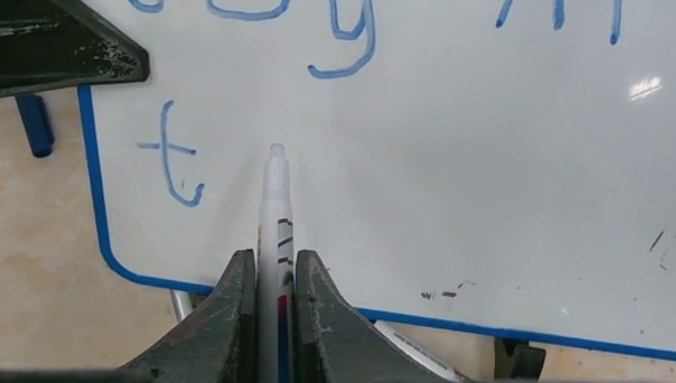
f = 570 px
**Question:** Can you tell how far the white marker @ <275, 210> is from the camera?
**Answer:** 16.5 cm

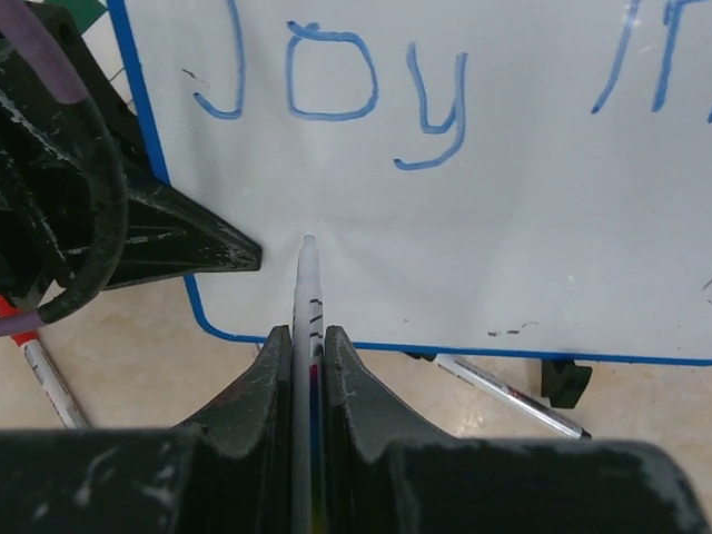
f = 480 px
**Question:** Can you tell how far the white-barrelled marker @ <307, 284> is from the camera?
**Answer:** 16.7 cm

